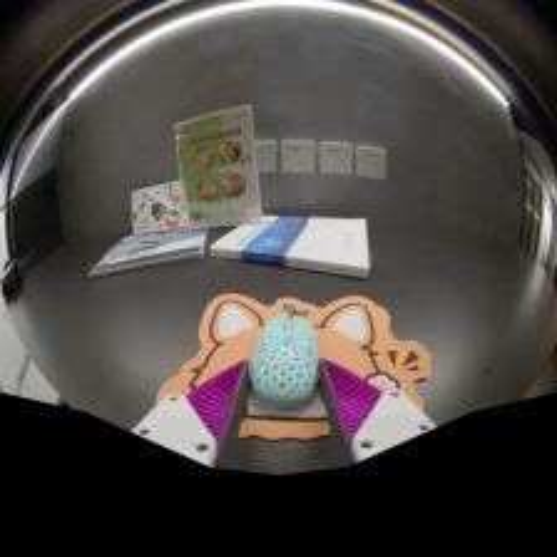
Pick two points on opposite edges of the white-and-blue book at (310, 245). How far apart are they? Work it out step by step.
Physical size ≈ 29.6 cm
Opposite edges: (220, 239), (367, 249)
Apparent size = sqrt((367 - 220)^2 + (249 - 239)^2) = 147 px
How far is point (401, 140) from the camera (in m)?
0.453
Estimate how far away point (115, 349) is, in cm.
20.6
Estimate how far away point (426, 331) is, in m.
0.224
